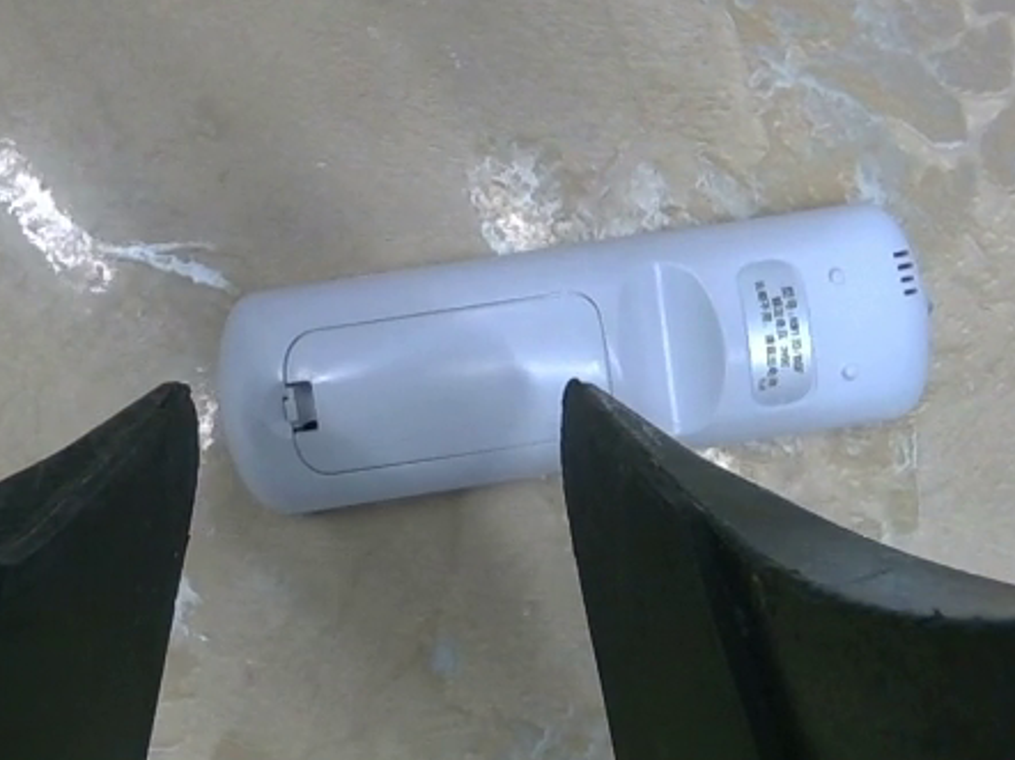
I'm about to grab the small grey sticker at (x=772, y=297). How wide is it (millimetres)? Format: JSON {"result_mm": 12}
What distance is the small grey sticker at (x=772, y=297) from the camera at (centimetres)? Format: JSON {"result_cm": 17.2}
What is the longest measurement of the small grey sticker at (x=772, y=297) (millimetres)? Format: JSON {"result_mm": 27}
